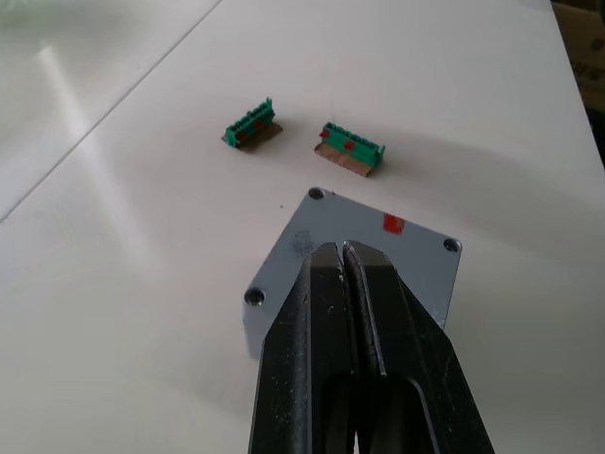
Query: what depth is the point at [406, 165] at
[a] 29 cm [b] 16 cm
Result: a
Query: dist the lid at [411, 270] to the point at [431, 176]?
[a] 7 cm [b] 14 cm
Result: b
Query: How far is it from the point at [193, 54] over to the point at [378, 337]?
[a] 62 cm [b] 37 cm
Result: b
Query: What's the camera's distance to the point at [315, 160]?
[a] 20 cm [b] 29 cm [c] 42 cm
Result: b
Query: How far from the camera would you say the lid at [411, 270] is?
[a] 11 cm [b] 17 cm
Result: b
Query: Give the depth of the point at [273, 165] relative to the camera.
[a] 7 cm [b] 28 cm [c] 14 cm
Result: b
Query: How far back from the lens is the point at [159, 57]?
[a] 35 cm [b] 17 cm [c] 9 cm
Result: a
